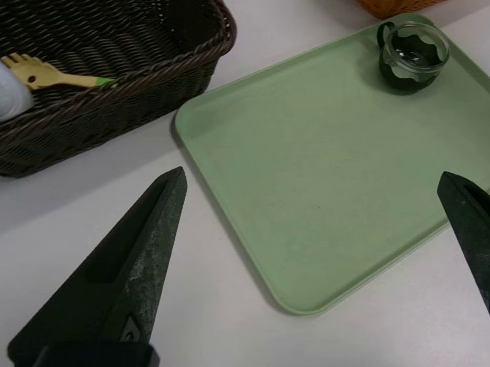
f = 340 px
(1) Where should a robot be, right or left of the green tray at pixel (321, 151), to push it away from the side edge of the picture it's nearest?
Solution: Right.
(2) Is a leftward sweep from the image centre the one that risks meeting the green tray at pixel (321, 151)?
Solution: No.
